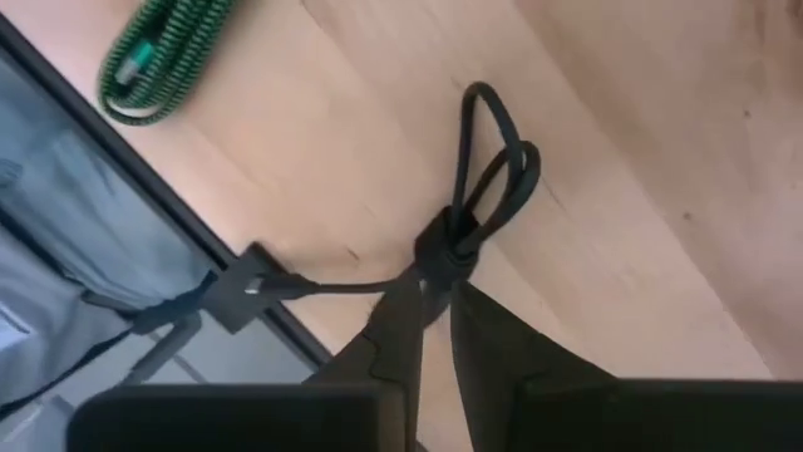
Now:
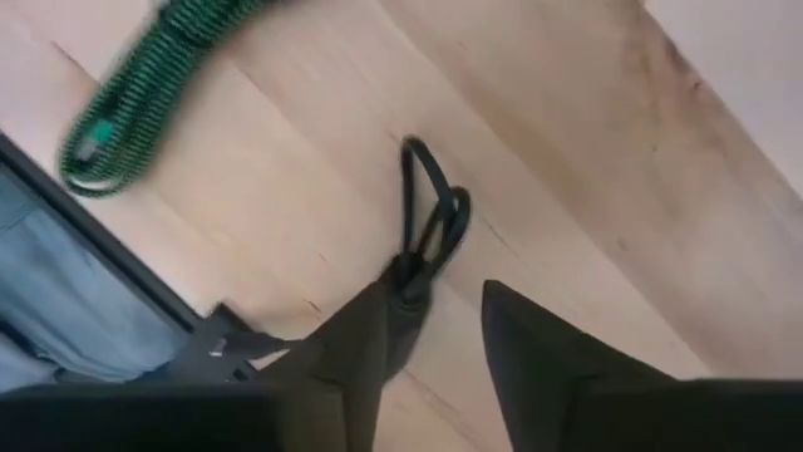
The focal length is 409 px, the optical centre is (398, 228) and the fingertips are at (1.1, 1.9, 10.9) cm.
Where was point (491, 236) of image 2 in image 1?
[546, 196]
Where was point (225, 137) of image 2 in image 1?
[273, 70]
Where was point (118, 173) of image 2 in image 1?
[159, 102]
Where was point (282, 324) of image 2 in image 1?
[319, 268]
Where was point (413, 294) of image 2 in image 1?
[460, 250]
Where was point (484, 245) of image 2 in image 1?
[538, 205]
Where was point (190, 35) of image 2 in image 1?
out of view
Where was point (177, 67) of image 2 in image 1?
out of view
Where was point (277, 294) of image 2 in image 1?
[317, 240]
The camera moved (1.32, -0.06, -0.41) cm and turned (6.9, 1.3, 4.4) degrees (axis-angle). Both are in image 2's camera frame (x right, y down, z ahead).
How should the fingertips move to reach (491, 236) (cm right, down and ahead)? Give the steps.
Same point in image 1: (546, 196)
Lens distortion: small
With the camera's turn undone = (546, 196) rotated by (-6.9, -1.3, -4.4) degrees = (534, 235)
Disparity in x = 534 - 491 = 43 px
Pixels from centre = 534 - 398 = 136 px
Depth = (focal length · move right - pixels from centre · move ahead) / disparity = (409 · 1.32 - 136 · (-0.41)) / 43 = (539.88 - (-55.76)) / 43 = 595.64 / 43 = 13.9 cm
Right of the camera = (x - centre x) · depth / focal length = (491 - 398) · 13.9 / 409 = 3.2 cm
Down from the camera = (y - centre y) · depth / focal length = (236 - 228) · 13.9 / 409 = 0.3 cm
Offset = (right, down, depth) - fingertips = (3.2, 0.3, 13.9) - (1.1, 1.9, 10.9) = (2.1, -1.6, 3.0) cm
Between the fingers? no
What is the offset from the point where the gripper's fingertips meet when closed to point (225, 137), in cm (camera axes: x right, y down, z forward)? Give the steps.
Same point in image 1: (273, 70)
Lens distortion: small
With the camera's turn undone = (273, 70) rotated by (-6.9, -1.3, -4.4) degrees = (258, 133)
Disparity in x = 258 - 225 = 33 px
Pixels from centre = 258 - 398 = -140 px
Depth = (focal length · move right - pixels from centre · move ahead) / disparity = (409 · 1.32 - (-140) · (-0.41)) / 33 = (539.88 - 57.4) / 33 = 482.48 / 33 = 14.6 cm
Right of the camera = (x - centre x) · depth / focal length = (225 - 398) · 14.6 / 409 = -6.2 cm
Down from the camera = (y - centre y) · depth / focal length = (137 - 228) · 14.6 / 409 = -3.2 cm
Offset = (right, down, depth) - fingertips = (-6.2, -3.2, 14.6) - (1.1, 1.9, 10.9) = (-7.3, -5.1, 3.7) cm
Between the fingers? no
